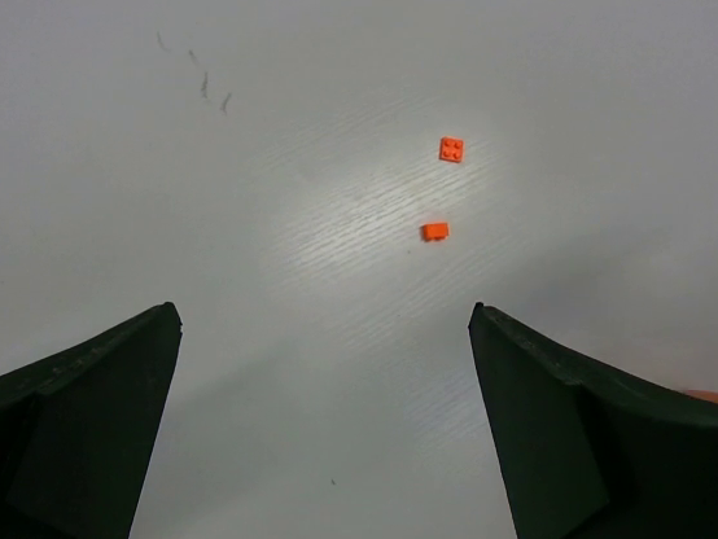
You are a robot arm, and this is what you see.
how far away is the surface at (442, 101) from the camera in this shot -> It's 371 millimeters away.
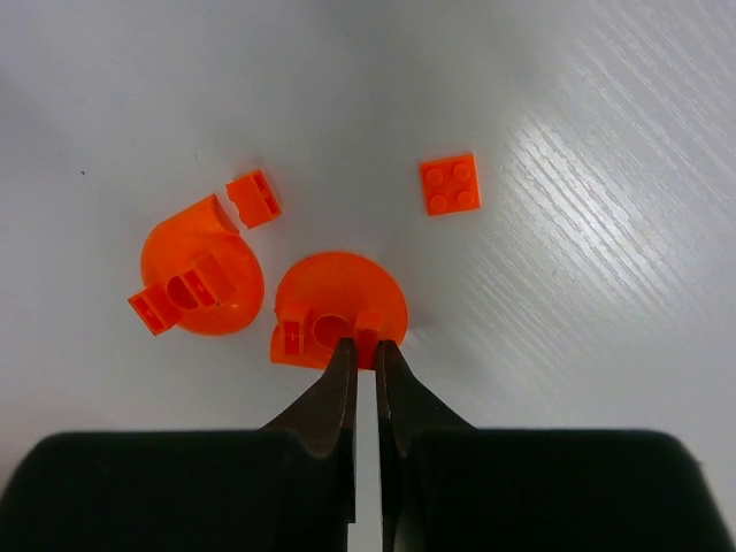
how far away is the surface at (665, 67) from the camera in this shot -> It's 115 millimeters away.
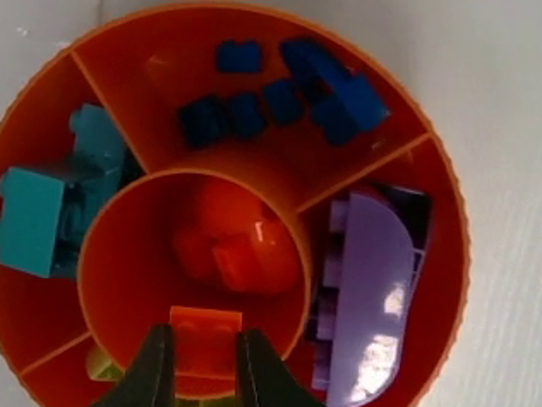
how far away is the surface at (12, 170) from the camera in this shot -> It's 201 millimeters away.
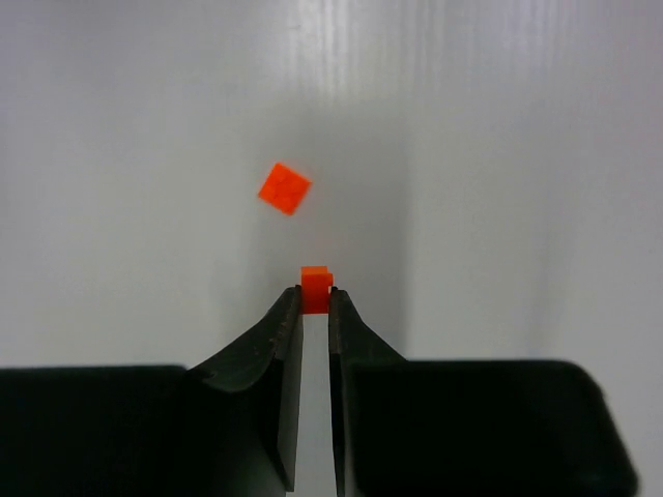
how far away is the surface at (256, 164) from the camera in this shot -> It's 162 millimeters away.
